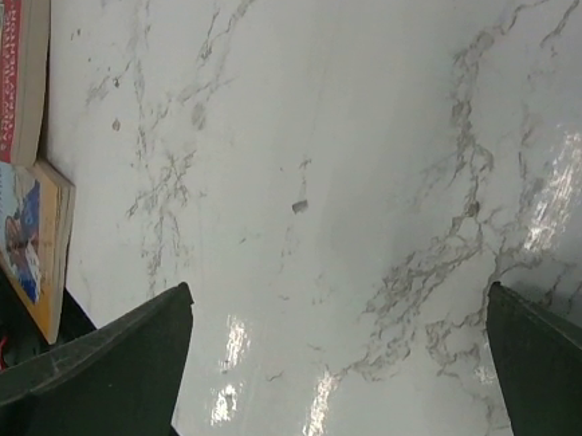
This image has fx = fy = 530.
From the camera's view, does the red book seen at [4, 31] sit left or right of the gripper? left
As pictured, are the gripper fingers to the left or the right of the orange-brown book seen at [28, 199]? right
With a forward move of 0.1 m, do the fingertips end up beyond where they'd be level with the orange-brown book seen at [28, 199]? no
